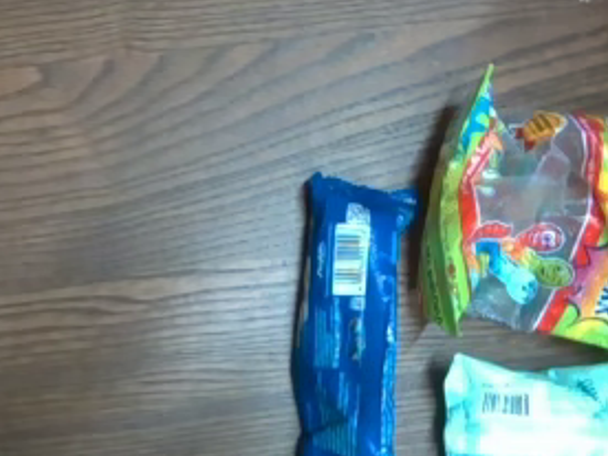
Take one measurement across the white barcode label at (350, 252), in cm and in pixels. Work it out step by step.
Physical size ≈ 3.7 cm
Edges: (348, 296), (352, 224)
Size in the image = √((352 − 348)² + (296 − 224)²) = 72 px
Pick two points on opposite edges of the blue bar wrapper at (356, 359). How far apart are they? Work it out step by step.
Physical size ≈ 5.3 cm
Edges: (293, 358), (393, 360)
Size in the image = √((393 − 293)² + (360 − 358)²) = 100 px
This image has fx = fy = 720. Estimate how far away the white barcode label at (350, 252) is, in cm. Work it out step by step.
Distance from the camera = focal length × physical size / size in the image = 720 × 3.7 / 72 = 37.0 cm
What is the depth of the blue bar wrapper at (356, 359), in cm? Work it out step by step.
Distance from the camera = focal length × physical size / size in the image = 720 × 5.3 / 100 = 38.2 cm
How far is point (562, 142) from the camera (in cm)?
36.5
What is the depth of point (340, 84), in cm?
39.7
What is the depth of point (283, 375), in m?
0.386
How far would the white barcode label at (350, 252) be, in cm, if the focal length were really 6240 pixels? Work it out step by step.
Distance from the camera = focal length × physical size / size in the image = 6240 × 3.7 / 72 = 320.7 cm
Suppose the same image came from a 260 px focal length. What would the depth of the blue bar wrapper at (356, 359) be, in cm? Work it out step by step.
Distance from the camera = focal length × physical size / size in the image = 260 × 5.3 / 100 = 13.8 cm
